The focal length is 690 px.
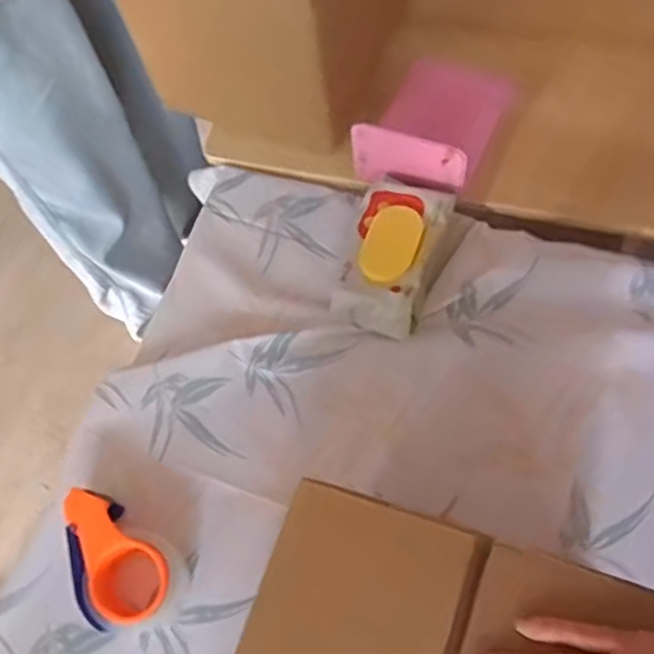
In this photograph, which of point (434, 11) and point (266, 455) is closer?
point (266, 455)

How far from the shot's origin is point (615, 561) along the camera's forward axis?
0.692 metres

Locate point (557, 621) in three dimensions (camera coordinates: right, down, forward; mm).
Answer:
(144, 185, 432)

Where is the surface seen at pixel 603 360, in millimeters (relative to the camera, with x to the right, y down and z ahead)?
(291, 37, 755)

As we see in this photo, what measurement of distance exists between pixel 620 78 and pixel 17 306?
3.725 ft

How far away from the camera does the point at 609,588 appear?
44.0 centimetres

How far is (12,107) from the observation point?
0.822m

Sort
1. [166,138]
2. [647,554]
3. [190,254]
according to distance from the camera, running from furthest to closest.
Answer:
[166,138]
[190,254]
[647,554]

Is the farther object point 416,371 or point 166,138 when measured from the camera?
point 166,138

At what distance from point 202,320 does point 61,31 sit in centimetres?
36.2

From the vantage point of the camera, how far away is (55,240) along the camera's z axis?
1033mm

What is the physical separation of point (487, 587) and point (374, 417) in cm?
33.6

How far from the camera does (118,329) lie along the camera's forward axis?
1.369m

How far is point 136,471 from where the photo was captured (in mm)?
749

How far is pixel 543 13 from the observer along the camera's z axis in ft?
3.055

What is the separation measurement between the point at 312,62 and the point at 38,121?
34.6 centimetres

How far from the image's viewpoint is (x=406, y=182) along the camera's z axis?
0.844 metres

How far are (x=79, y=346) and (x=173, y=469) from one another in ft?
2.335

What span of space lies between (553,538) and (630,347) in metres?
0.218

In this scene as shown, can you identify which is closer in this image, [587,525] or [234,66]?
[587,525]

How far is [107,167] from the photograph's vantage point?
969mm

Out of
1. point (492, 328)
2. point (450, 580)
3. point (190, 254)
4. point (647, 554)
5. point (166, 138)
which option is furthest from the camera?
point (166, 138)

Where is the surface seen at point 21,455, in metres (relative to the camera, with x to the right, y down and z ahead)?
(-0.589, 0.248, 1.289)
